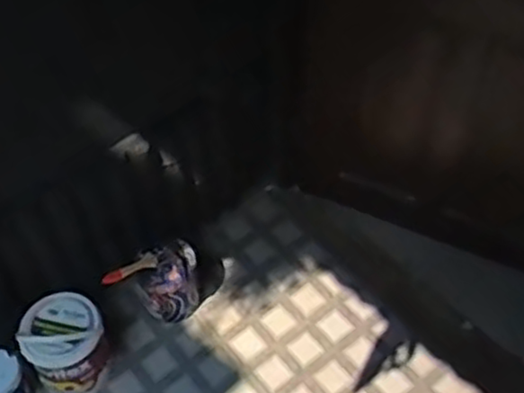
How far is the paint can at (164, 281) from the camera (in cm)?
181.0
